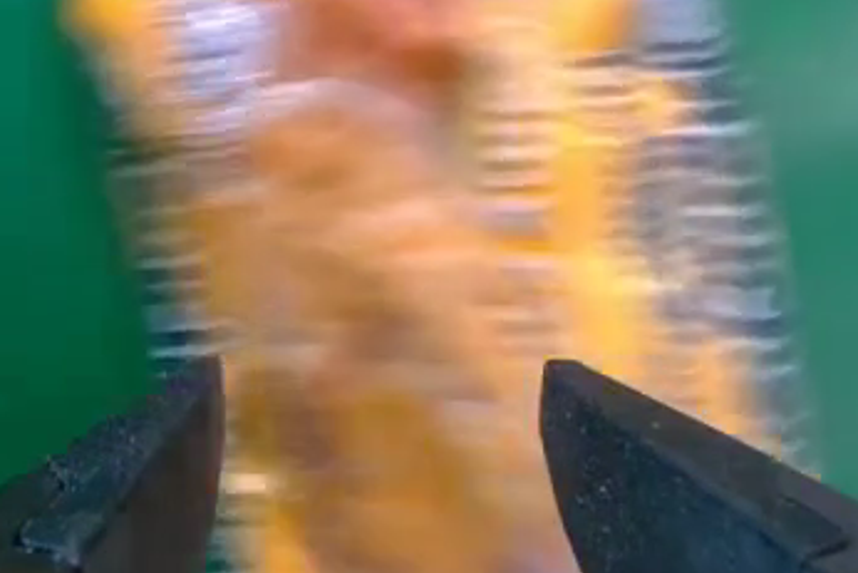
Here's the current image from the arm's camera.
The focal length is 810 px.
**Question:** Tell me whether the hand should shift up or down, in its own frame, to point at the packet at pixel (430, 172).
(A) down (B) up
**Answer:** B

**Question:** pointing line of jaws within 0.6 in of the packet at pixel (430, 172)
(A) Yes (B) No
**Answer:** B

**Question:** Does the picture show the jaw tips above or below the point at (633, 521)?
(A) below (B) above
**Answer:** B

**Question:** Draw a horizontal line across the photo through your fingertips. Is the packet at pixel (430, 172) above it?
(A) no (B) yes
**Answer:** B

